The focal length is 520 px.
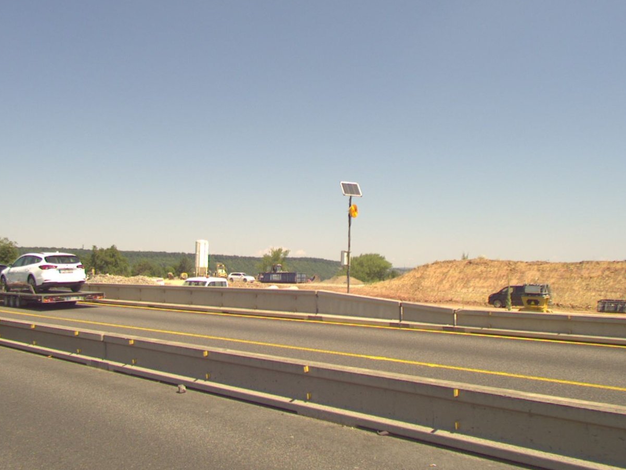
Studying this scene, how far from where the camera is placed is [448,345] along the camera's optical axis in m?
9.37

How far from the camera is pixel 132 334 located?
10920 millimetres

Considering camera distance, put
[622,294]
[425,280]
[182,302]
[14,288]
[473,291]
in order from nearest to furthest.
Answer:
[182,302] → [14,288] → [622,294] → [473,291] → [425,280]

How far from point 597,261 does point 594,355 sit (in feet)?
160

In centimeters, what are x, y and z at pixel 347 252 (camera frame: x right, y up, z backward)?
(92, -46, -1415)

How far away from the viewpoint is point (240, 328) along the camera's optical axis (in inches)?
474

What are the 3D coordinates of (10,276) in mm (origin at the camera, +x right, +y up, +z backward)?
(-11564, -1533, -19035)

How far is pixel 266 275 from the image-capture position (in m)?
74.7

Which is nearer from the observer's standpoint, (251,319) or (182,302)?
(251,319)

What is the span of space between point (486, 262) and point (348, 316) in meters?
49.1

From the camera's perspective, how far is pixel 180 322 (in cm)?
1352

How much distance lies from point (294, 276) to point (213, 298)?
56148 millimetres

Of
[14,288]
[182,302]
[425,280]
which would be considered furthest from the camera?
[425,280]

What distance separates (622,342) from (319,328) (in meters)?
5.98

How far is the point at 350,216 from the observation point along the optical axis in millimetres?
14219

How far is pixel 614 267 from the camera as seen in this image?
5013 cm

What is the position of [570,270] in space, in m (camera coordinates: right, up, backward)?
(24.93, -3.44, -52.25)

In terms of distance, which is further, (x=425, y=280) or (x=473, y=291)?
(x=425, y=280)

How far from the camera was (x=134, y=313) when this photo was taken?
53.8ft

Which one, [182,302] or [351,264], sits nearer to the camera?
[351,264]

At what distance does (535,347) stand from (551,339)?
1.26 m

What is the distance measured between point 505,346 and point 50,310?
15.0 m

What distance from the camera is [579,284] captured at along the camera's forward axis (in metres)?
50.0
